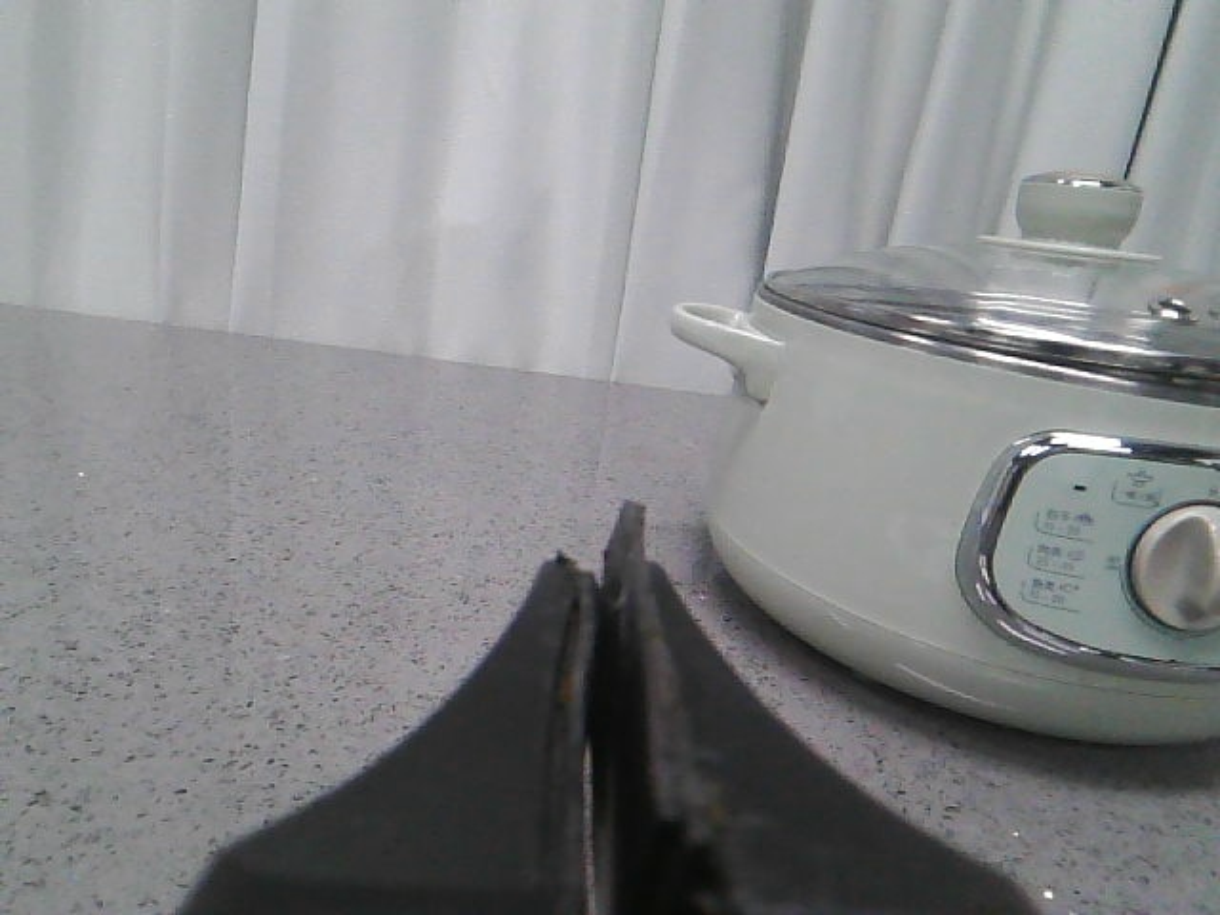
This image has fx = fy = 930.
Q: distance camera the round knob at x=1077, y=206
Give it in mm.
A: 365mm
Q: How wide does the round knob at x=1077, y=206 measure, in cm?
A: 2.7cm
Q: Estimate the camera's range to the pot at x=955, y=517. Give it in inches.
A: 11.9in
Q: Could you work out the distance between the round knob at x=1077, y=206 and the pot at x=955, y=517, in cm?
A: 14.7cm
